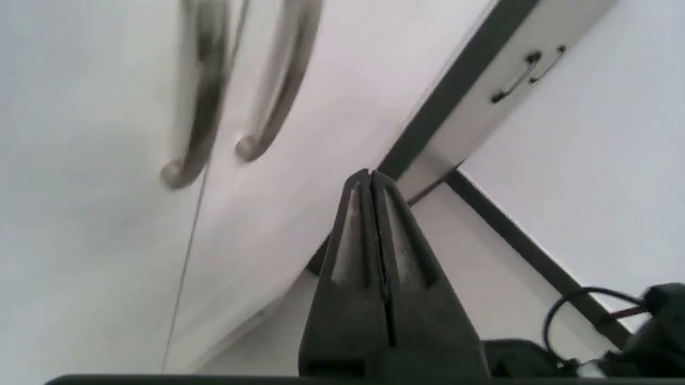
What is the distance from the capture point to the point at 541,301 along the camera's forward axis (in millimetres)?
1195

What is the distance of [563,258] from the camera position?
123.5cm

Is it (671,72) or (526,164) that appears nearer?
(671,72)

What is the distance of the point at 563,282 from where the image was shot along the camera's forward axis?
4.103ft

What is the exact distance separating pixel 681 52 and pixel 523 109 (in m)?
0.37

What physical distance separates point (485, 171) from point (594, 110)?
37.7cm

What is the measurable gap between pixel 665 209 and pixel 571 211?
9.18 inches

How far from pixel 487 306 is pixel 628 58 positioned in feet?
2.60

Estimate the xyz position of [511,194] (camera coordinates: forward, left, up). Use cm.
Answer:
(125.6, -61.8, 1.2)

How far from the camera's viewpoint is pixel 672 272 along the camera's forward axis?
1.06m

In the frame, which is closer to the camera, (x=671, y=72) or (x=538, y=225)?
(x=671, y=72)

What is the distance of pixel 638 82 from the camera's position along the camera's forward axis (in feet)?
3.06

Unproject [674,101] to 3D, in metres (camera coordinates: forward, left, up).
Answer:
(0.907, -0.880, 0.253)

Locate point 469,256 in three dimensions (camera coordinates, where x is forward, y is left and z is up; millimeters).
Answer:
(1193, -443, -201)

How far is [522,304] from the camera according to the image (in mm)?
1147

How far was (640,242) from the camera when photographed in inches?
42.33

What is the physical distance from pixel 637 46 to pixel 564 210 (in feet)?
1.69

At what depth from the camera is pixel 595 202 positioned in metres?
1.11

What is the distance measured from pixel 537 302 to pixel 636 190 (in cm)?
45.8

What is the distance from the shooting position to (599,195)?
3.577 feet

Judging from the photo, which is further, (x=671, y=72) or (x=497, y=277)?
(x=497, y=277)
